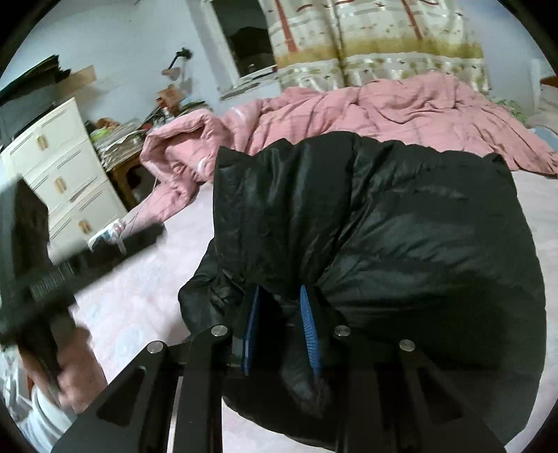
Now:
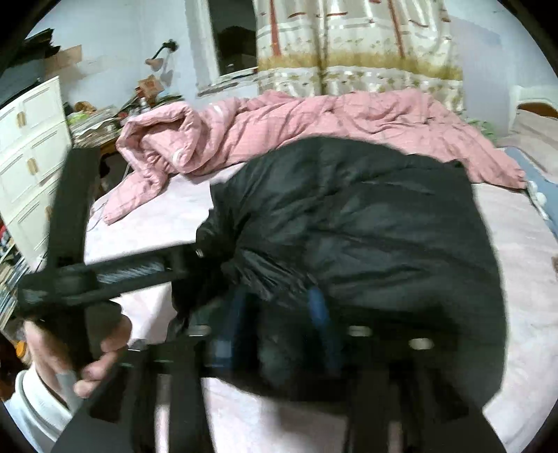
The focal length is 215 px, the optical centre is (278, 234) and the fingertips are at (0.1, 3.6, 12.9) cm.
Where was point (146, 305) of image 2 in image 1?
[164, 310]
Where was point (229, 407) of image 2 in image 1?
[248, 430]
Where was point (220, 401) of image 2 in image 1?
[240, 423]
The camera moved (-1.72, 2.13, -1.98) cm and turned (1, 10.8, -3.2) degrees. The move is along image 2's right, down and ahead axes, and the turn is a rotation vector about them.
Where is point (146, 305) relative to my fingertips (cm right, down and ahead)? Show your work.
Match in image 1: (164, 310)
Lens distortion: too large to triangulate
Depth by eye: about 24.1 cm
Right of the camera: about -17.9 cm
Down from the camera: about 9.6 cm
Offset = (right, down, depth) - fingertips = (-17.9, 9.6, 24.1) - (0.1, 3.6, 12.9) = (-18.0, 6.0, 11.2) cm
Would the fingertips close on that exact spot? no
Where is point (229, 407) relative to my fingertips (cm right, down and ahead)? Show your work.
Match in image 1: (248, 430)
Lens distortion: significant, but it mostly cancels in the depth
With the camera's turn undone = (248, 430) rotated by (-1, -10.8, 3.2) degrees = (192, 444)
Shift in x = 192 - 229 = -37 px
Pixels from centre = 192 - 278 = -86 px
Depth = (focal length * move right - pixels from centre * move ahead) / shift = (215 * (-1.72) - (-86) * (-1.98)) / (-37) = (-369.8 - 170.28) / (-37) = -540.08 / (-37) = 14.6 cm
Right of the camera: about -4.5 cm
Down from the camera: about 16.0 cm
Offset = (right, down, depth) - fingertips = (-4.5, 16.0, 14.6) - (0.1, 3.6, 12.9) = (-4.6, 12.4, 1.7) cm
Would the fingertips close on that exact spot? no
